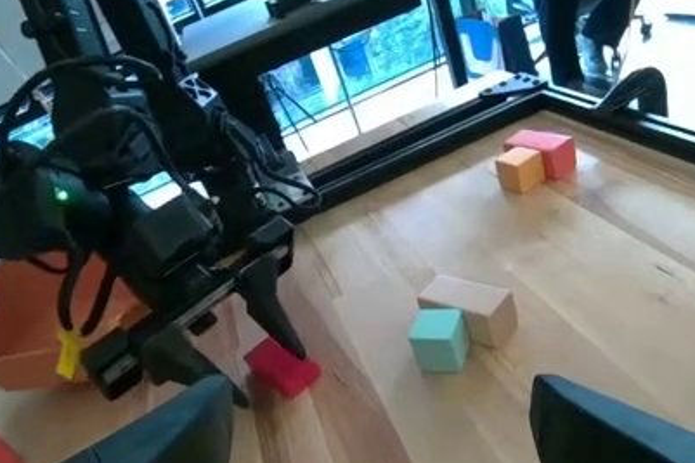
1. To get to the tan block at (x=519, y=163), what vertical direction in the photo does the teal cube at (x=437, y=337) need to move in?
up
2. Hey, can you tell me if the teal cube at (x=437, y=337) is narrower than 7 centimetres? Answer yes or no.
yes
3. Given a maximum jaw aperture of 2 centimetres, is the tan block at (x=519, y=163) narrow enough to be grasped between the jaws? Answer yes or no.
no
